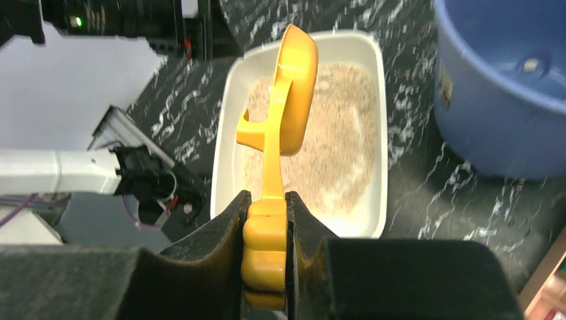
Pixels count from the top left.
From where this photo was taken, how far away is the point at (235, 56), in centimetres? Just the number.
39.9

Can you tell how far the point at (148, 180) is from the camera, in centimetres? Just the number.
51.4

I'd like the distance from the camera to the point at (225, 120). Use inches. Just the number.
20.6

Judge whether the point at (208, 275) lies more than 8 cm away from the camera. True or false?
false

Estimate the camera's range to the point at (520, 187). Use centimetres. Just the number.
39.1

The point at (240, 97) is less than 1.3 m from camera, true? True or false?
true

